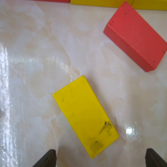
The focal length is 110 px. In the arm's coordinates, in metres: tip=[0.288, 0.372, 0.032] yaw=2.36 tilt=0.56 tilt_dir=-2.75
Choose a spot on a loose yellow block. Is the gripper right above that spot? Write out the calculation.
Loose yellow block: pixel (86, 114)
Spot straight below the gripper: (100, 155)
Error right in the image ≈ -0.012 m
Error up in the image ≈ 0.033 m
Image right, in the arm's axes = (cos(yaw), sin(yaw)) = (cos(2.36), sin(2.36)) = (-0.710, 0.704)
Image up, in the arm's axes = (-sin(yaw), cos(yaw)) = (-0.704, -0.710)
Move = error right × image right + error up × image up = -0.012 × (-0.710, 0.704) + 0.033 × (-0.704, -0.710) = (-0.015, -0.032) m
Goal = tip + move = (0.288, 0.372) + (-0.015, -0.032) = (0.273, 0.340) m
Length of the move = √((-0.015)² + (-0.032)²) = 0.035 m
Lined up (within 0.02 m)? 0.035 ≥ 0.02, so no
